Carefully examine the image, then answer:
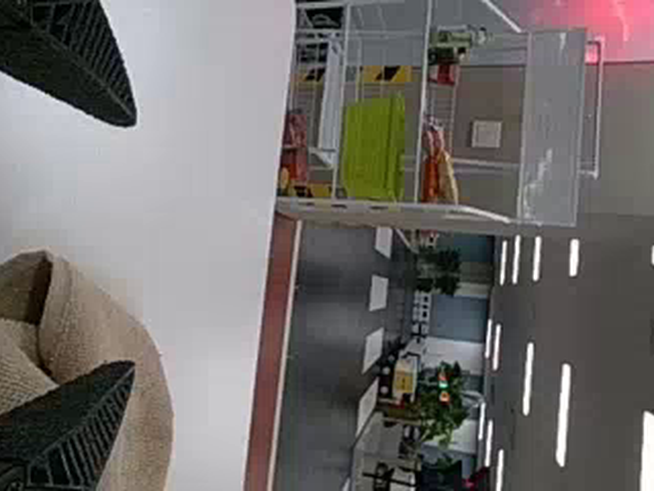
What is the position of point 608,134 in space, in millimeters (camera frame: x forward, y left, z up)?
(1954, -1228, 488)

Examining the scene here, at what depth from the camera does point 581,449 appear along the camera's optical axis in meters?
5.132

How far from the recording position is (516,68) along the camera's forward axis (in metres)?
2.090

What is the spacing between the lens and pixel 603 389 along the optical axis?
463.3cm

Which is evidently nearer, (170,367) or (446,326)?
(170,367)

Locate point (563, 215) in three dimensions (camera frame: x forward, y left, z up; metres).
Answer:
(1.566, -0.826, 0.104)

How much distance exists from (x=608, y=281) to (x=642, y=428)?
1610 millimetres

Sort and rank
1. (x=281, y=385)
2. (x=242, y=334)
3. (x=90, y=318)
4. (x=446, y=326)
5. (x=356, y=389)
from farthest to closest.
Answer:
(x=446, y=326)
(x=356, y=389)
(x=281, y=385)
(x=242, y=334)
(x=90, y=318)

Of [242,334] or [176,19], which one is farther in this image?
[242,334]

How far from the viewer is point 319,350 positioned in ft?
13.491

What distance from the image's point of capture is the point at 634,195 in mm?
1901

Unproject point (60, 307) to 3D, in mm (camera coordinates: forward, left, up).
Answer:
(216, 133, -31)

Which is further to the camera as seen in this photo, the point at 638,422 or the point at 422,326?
the point at 422,326

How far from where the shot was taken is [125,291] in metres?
0.321

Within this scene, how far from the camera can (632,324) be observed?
4115mm

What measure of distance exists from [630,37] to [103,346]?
2559 mm

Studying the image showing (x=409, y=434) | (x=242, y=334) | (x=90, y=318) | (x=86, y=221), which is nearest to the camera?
(x=90, y=318)

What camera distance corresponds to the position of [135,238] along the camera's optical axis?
0.325 meters

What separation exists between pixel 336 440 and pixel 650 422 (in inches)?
119.80

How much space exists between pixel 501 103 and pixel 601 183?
1.850 feet

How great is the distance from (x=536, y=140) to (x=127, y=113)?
5.490ft

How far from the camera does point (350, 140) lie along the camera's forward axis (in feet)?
5.018

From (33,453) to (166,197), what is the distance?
265mm
